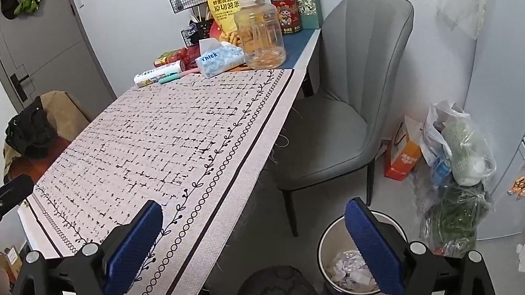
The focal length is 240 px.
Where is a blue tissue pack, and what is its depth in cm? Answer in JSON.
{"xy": [218, 59], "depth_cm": 67.2}
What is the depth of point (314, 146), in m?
0.787
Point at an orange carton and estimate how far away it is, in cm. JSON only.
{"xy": [404, 156], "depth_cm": 93.3}
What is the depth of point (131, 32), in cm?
136.6
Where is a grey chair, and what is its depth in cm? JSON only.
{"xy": [348, 101], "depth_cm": 91.5}
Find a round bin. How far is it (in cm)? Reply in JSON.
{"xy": [327, 240], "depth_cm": 58.0}
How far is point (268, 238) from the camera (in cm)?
101.7
